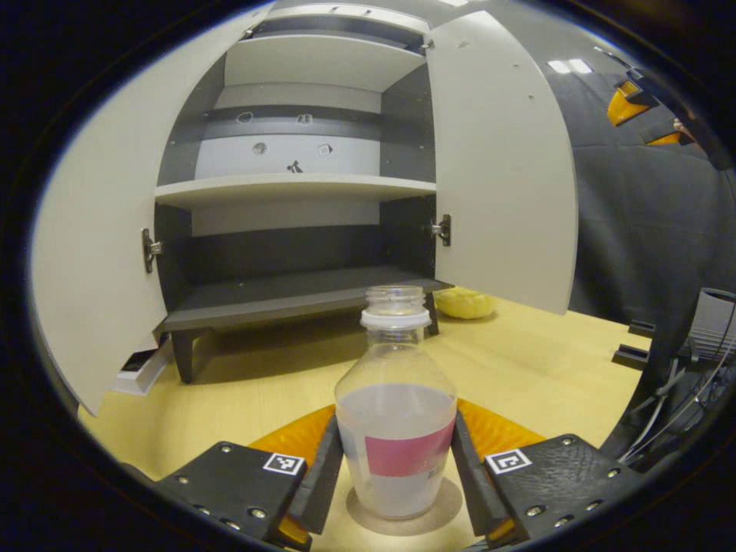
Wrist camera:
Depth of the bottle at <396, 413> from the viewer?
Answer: The depth is 9.0 cm.
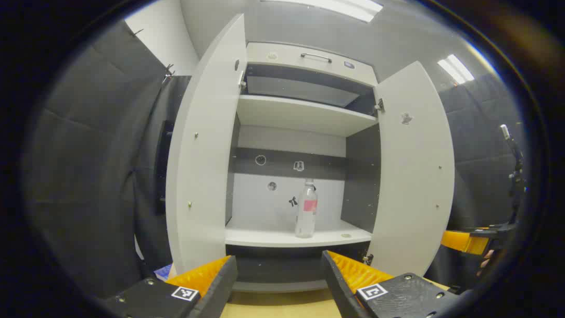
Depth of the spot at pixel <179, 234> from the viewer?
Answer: The depth is 14.5 cm.
